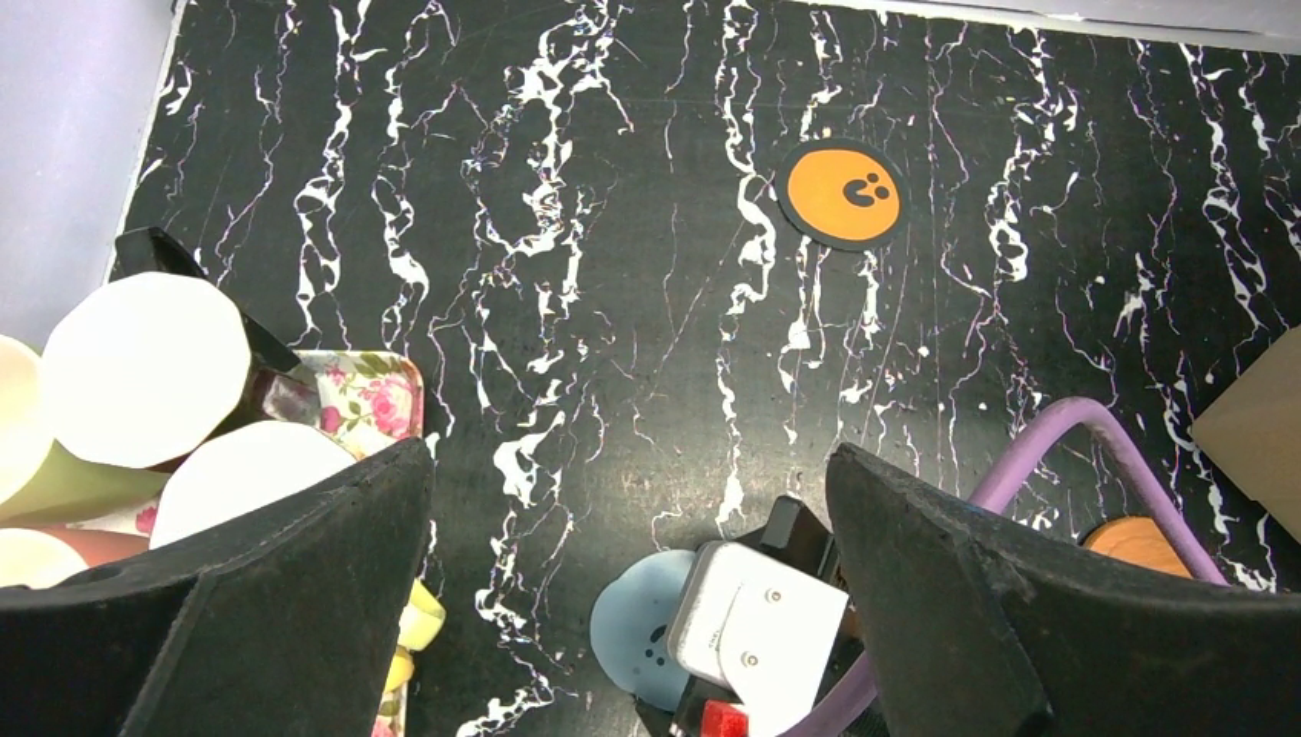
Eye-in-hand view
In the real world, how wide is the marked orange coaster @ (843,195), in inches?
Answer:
approx. 3 inches
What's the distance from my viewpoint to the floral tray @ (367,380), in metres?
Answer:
approx. 0.39 metres
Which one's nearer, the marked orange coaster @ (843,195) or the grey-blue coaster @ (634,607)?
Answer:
the grey-blue coaster
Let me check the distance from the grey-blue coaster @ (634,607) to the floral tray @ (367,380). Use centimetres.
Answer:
approx. 20 centimetres
